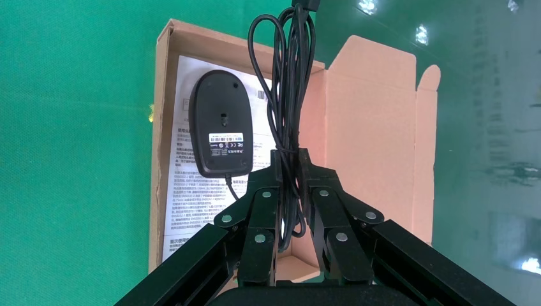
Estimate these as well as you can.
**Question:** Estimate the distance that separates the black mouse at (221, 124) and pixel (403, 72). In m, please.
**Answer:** 0.284

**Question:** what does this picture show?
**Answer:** A black gripper holding a bundled black cable over an open cardboard box that has a mouse and a printed sheet in it.

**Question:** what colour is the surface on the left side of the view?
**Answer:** Green

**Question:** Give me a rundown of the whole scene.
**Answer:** An open cardboard box sits on a green surface, with a printed white sheet and an upside-down black mouse inside. A black gripper reaches in from the bottom edge and has a bundle of black cable between its fingers. The right side of the surface looks shiny, with some light reflections.

